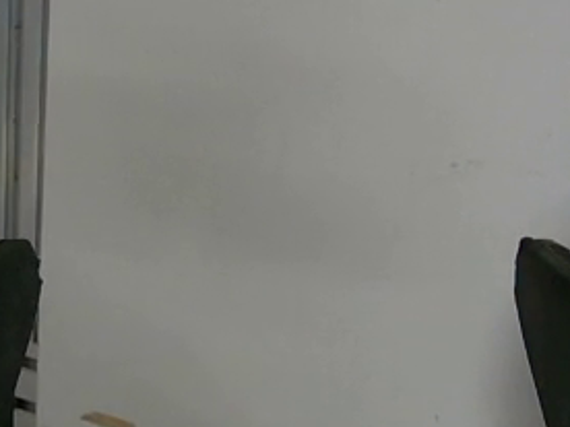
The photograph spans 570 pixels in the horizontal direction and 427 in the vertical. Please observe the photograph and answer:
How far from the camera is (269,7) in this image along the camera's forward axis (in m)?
0.347

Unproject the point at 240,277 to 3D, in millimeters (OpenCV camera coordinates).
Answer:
(-21, 31, 395)

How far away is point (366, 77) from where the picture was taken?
0.344 m

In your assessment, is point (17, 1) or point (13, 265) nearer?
point (13, 265)

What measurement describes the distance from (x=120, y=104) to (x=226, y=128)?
2.13 inches

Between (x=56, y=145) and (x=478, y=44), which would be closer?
(x=478, y=44)

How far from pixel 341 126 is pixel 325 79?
0.072 ft

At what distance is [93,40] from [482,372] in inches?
9.35

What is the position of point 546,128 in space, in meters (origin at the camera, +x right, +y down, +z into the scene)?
(0.108, -0.035, 0.329)

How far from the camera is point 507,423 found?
37.7cm

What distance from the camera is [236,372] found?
413mm

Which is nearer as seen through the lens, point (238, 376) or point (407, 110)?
point (407, 110)

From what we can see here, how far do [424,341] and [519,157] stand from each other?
9.8cm

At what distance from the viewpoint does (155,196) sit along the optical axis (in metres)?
0.395

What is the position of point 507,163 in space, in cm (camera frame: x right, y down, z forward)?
(9.4, -2.1, 33.8)

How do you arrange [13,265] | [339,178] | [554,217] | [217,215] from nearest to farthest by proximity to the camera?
1. [13,265]
2. [554,217]
3. [339,178]
4. [217,215]

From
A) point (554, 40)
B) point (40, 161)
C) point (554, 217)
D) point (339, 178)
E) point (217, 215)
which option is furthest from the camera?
point (40, 161)

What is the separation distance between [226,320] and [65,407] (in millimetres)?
118

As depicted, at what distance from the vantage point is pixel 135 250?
0.408 meters

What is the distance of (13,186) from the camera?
1.424 ft

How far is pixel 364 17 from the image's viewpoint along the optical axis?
1.104ft

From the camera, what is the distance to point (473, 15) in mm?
323
